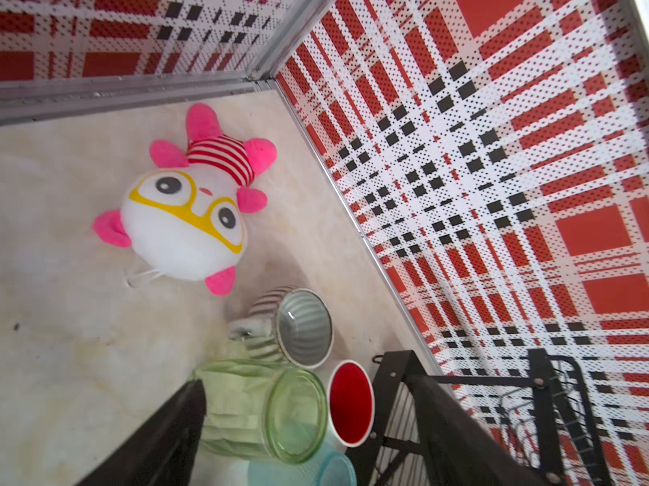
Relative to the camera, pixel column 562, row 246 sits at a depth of 0.477 m.
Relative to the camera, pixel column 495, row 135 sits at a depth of 0.448 m.
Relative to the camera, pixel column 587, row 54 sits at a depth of 0.361 m.
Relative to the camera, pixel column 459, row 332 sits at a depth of 0.660 m.
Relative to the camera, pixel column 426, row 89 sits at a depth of 0.460 m.
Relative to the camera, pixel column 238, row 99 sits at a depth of 0.441 m.
